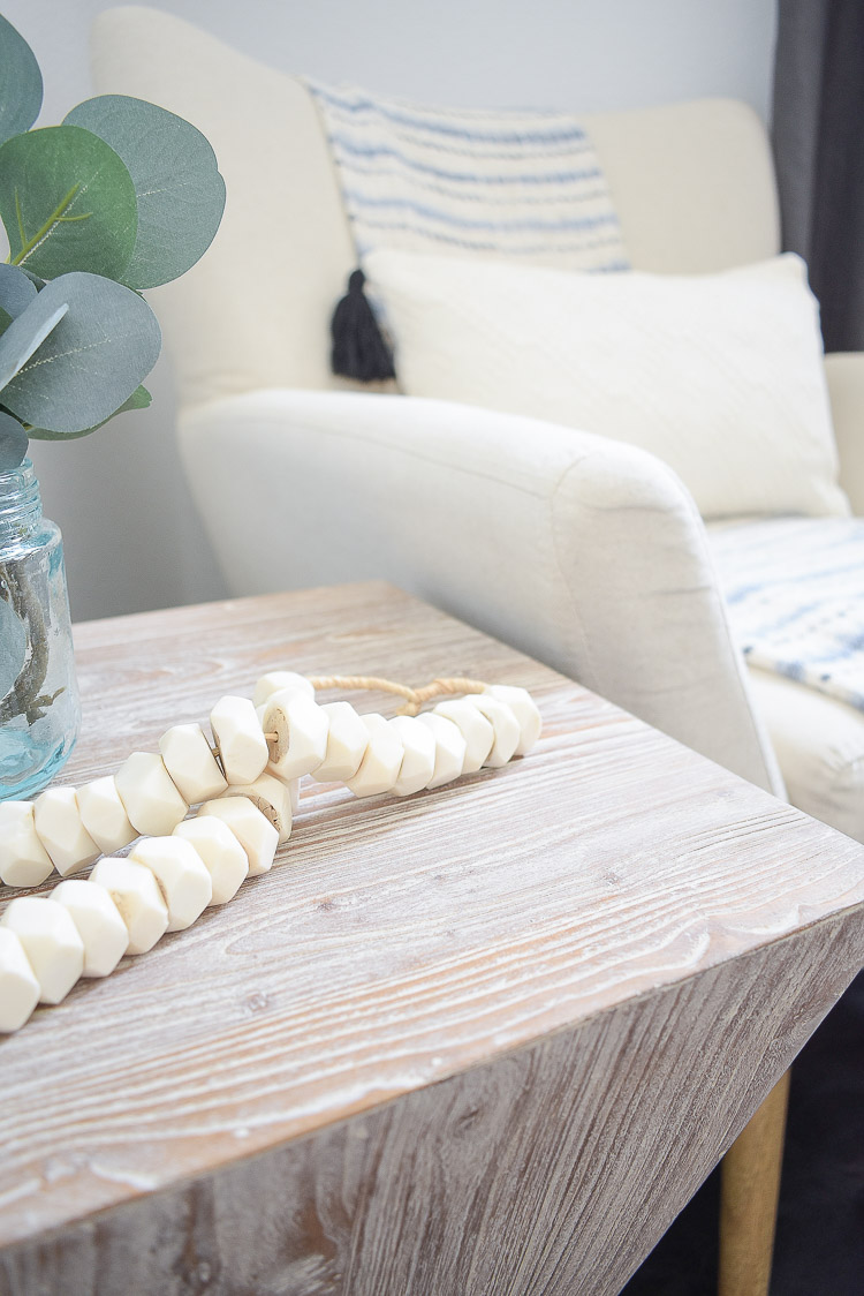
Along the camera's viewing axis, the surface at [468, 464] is 33.1 inches out.
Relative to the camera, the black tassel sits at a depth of 46.6 inches.
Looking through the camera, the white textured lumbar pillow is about 47.0 inches away.
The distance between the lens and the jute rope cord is 28.9 inches.
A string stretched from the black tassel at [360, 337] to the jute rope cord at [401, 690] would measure 22.1 inches.
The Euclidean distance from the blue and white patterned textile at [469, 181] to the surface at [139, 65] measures 15.0 inches.
